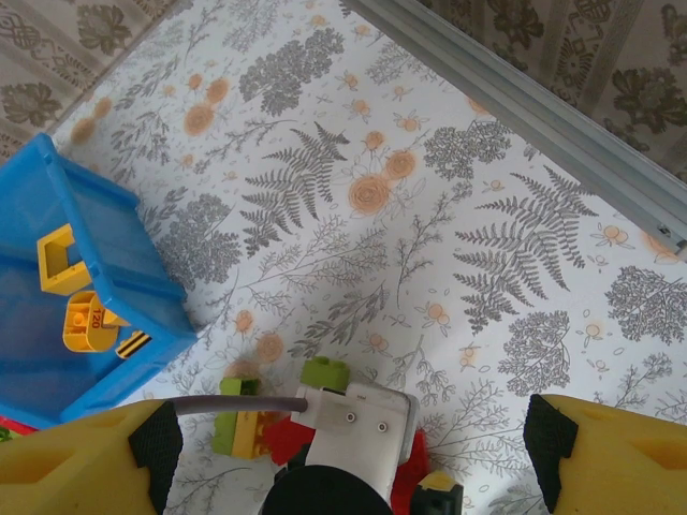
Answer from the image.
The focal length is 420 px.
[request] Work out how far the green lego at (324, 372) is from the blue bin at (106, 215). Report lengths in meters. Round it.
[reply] About 0.27 metres.
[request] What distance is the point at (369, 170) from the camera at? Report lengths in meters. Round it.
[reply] About 0.41 metres.
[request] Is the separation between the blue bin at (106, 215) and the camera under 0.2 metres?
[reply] No.
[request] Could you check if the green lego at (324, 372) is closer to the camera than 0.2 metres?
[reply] No.
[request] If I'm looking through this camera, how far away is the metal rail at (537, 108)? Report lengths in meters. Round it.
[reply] About 0.38 metres.
